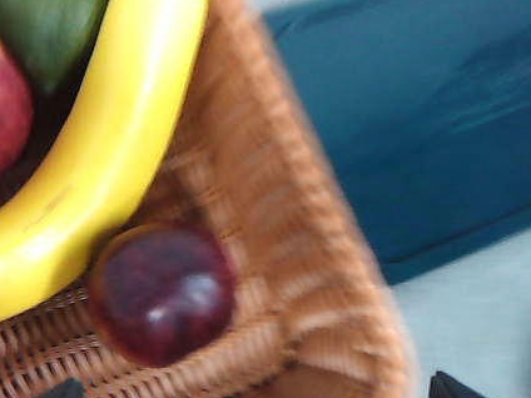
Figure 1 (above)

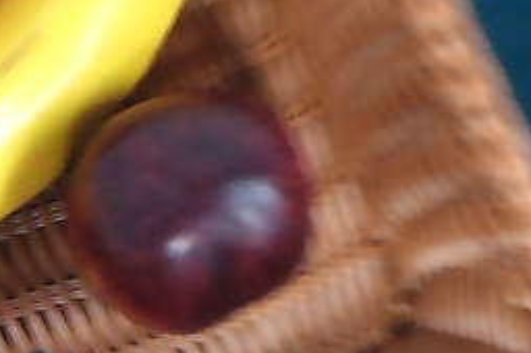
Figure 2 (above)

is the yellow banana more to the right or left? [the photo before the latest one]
left
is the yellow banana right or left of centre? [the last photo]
left
